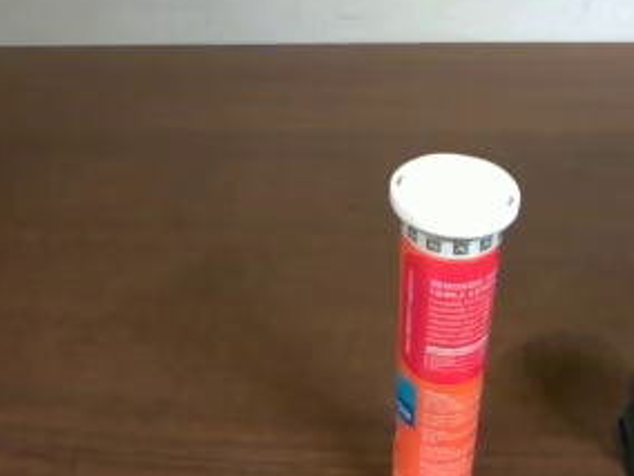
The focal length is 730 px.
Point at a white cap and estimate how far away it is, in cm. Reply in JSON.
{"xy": [452, 191], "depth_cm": 18.9}
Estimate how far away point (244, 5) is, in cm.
62.4
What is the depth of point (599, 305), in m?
0.342
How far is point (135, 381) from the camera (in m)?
0.320
